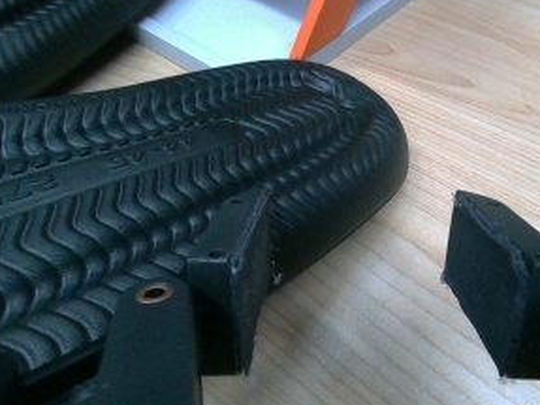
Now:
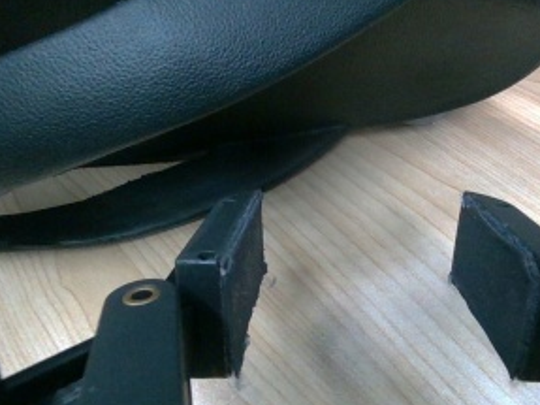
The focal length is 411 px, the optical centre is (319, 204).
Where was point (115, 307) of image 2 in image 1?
on the gripper
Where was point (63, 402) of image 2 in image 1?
on the gripper
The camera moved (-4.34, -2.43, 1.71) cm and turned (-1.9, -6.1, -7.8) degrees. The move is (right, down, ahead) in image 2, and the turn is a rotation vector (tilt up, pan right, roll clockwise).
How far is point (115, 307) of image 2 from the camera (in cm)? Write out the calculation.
Same point in image 1: it moves with the camera, so can't triangulate
Depth ≈ 6.0 cm
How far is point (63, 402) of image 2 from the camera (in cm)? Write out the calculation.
Same point in image 1: it moves with the camera, so can't triangulate
Depth ≈ 5.9 cm
